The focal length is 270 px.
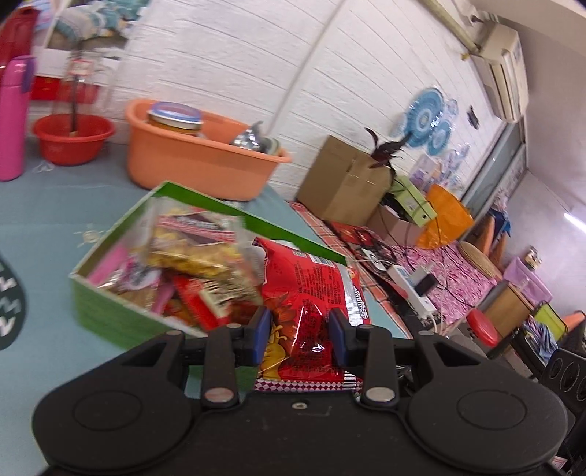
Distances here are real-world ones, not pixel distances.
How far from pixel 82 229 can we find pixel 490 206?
323.1 centimetres

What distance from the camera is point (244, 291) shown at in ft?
0.809

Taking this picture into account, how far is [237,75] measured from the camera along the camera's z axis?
556 millimetres

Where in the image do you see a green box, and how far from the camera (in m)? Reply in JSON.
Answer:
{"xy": [106, 311], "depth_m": 0.169}

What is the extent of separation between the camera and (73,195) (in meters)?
0.300

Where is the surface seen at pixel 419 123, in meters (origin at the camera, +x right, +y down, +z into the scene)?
(0.527, -0.566, 1.034)

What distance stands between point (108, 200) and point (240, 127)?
0.392m

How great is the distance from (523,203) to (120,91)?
13.276 feet

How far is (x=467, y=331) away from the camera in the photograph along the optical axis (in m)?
1.479

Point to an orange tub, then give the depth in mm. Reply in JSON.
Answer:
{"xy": [198, 157], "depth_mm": 398}

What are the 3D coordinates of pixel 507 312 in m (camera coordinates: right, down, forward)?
(1.850, 0.548, 1.876)

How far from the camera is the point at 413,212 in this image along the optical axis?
980 millimetres

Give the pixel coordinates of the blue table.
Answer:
(48, 205)

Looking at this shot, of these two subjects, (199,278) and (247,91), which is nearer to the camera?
(199,278)

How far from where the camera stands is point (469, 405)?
48mm

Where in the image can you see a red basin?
(71, 139)

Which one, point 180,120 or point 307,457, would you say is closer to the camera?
point 307,457

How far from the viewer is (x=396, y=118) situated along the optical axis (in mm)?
949

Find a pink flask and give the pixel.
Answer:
(13, 117)

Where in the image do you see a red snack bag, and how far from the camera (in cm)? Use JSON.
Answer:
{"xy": [311, 293], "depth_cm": 15.9}

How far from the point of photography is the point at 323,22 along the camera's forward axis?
1.776 feet

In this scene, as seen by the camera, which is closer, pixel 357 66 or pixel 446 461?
pixel 446 461

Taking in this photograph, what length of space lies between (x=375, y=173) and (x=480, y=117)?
1.145 m
